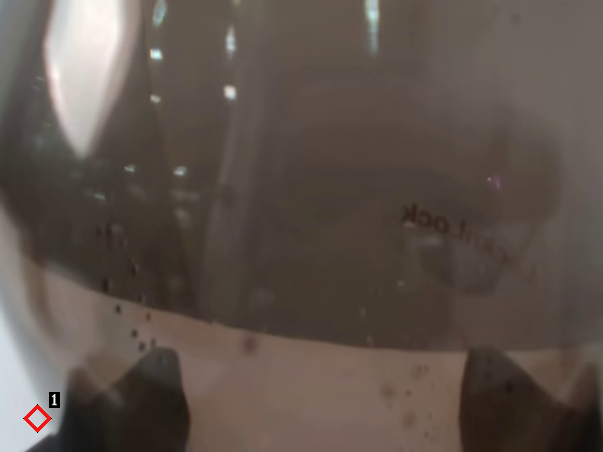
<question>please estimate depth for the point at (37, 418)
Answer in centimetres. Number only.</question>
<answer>23.1</answer>
